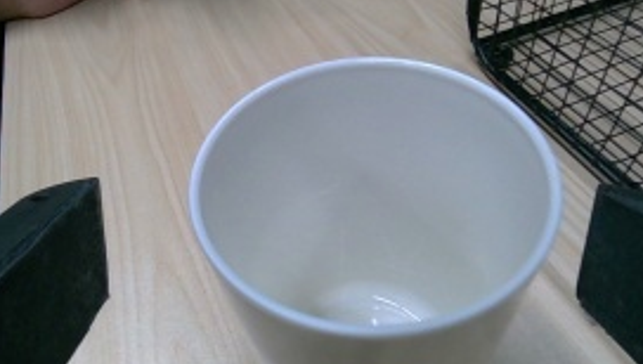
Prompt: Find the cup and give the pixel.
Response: (374, 232)

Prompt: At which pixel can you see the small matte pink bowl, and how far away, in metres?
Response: Small matte pink bowl not visible.

